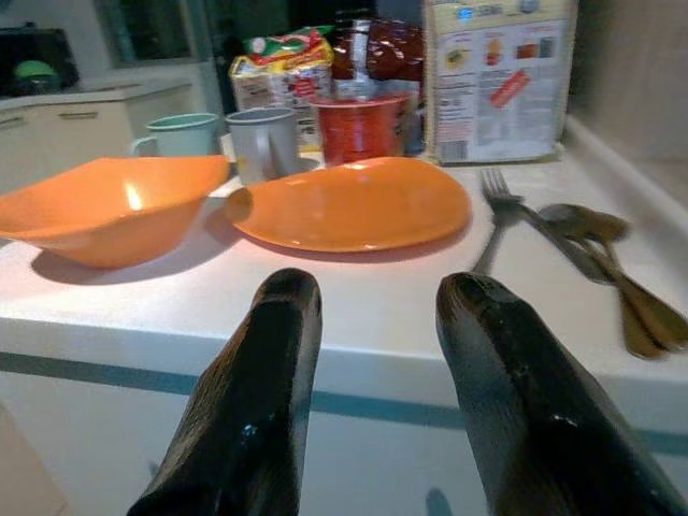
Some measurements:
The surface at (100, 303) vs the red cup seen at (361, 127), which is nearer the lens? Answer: The surface at (100, 303)
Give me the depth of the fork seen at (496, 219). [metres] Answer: 0.357 m
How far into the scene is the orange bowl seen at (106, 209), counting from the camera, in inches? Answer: 16.0 in
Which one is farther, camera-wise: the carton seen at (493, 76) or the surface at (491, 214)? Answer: The carton seen at (493, 76)
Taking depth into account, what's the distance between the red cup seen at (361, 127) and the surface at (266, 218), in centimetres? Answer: 17.2 cm
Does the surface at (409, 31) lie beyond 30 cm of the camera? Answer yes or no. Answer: Yes
